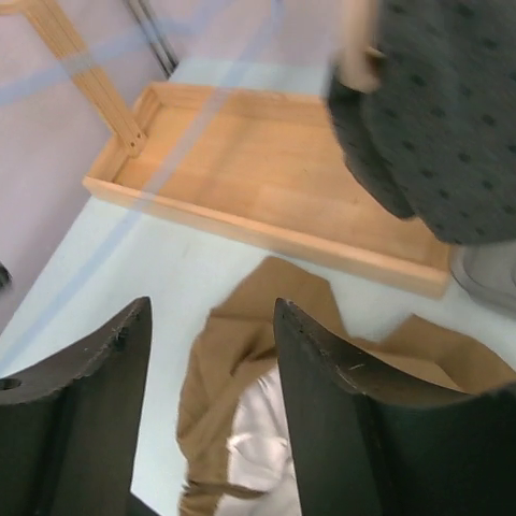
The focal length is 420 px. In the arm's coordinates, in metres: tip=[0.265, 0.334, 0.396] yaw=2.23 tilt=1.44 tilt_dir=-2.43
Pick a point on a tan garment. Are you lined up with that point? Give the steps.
Tan garment: pixel (233, 352)
Where the gripper would land, going straight down: (345, 443)
Gap right in the picture ≈ -0.095 m
Gap up in the picture ≈ 0.089 m
Picture right, in the arm's axes = (cos(yaw), sin(yaw)) = (cos(2.23), sin(2.23)) = (-0.612, 0.790)
Picture up, in the arm's axes = (-sin(yaw), cos(yaw)) = (-0.790, -0.612)
Move = gap right * picture right + gap up * picture up = -0.095 * (-0.612, 0.790) + 0.089 * (-0.790, -0.612) = (-0.012, -0.130) m
Goal = tip + move = (0.265, 0.334) + (-0.012, -0.130) = (0.253, 0.204) m
Distance to move = sqrt((-0.012)^2 + (-0.130)^2) = 0.131 m
Lined up (within 0.02 m)? 0.131 >= 0.02, so no
